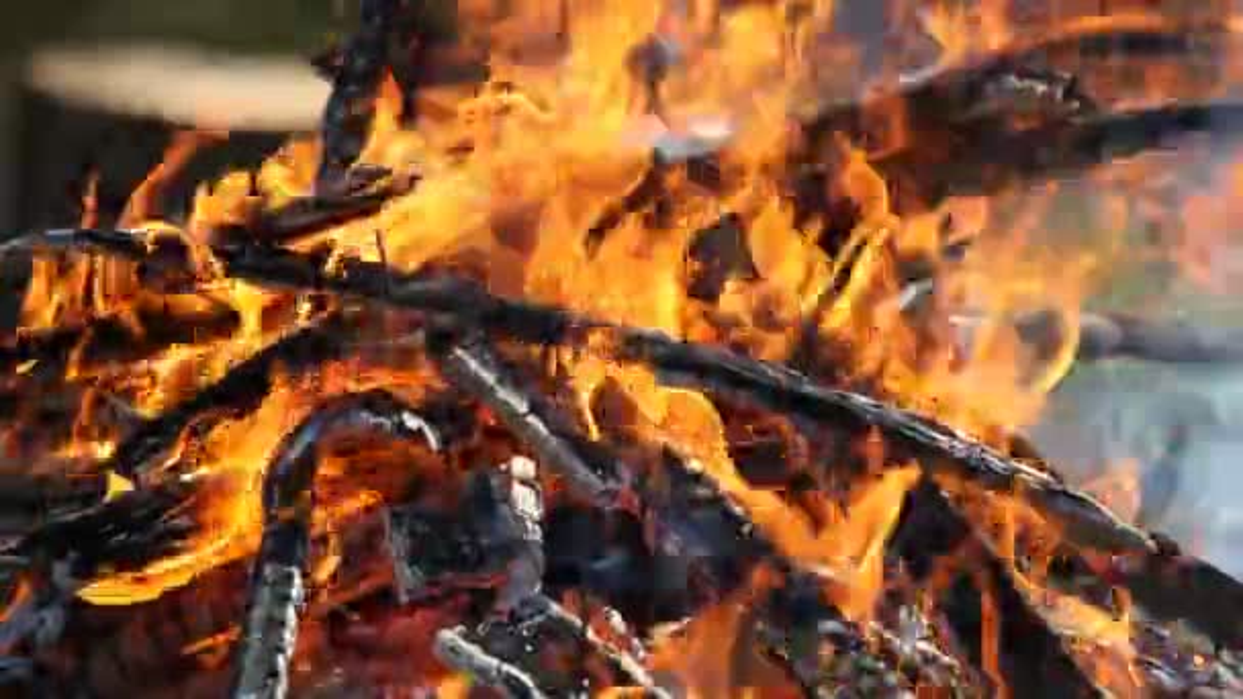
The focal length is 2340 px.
Prompt: Tell me how far into the scene the burning log at [227, 395] sits, measured from the camera. (in meters) A rough figure will do.
Response: 1.5 m.

Prompt: Of point [657, 129] and the blackened twig at [653, 354], which has the smaller depth?
Response: The blackened twig at [653, 354].

Prompt: Which one is less deep in the scene, point [876, 456] or point [669, 135]?
Response: Point [876, 456].

Prompt: How far back from the lens is point [481, 187] in meters? A rough figure will do.
Response: 1.7 m.

